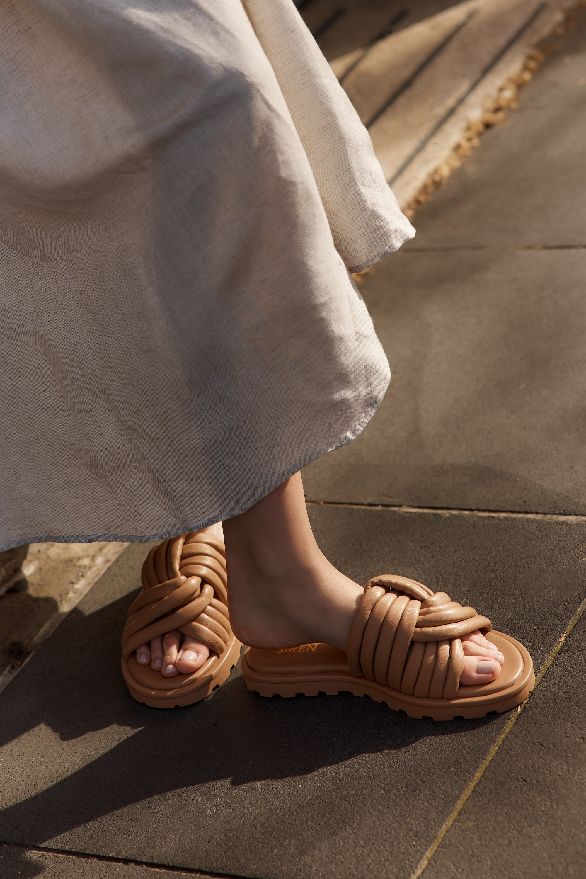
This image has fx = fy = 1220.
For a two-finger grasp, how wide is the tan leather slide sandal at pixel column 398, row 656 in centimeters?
Somewhere near 11.6 cm.
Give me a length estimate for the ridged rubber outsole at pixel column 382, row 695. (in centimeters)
Roughly 24.6 cm.
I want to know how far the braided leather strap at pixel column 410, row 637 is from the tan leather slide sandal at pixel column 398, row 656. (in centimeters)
It's about 2.0 cm.
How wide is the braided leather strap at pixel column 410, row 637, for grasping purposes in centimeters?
About 10.2 cm.
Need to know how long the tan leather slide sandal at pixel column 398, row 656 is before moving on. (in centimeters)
Roughly 25.2 cm at its longest.
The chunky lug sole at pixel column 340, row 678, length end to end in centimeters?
I'd guess 26.0 cm.
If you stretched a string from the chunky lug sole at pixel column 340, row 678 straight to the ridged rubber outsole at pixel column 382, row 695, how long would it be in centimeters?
Roughly 4.3 cm.
